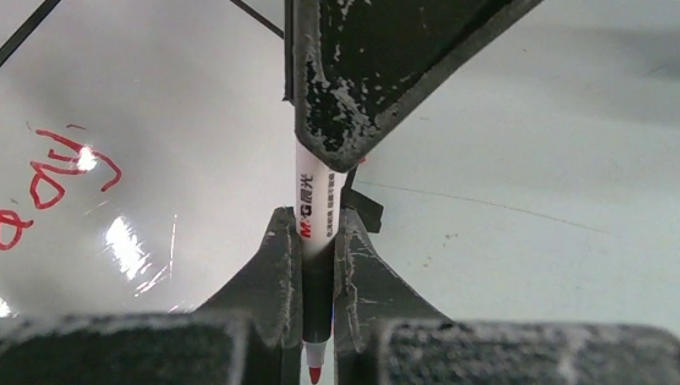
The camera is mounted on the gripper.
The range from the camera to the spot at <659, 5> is 42 cm.
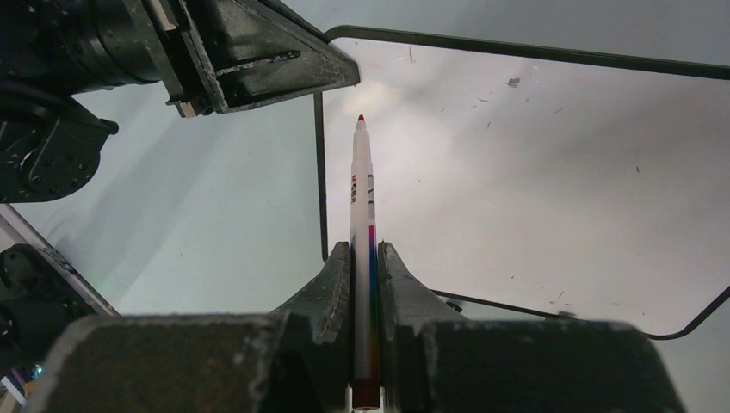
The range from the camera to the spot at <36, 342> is 34 cm.
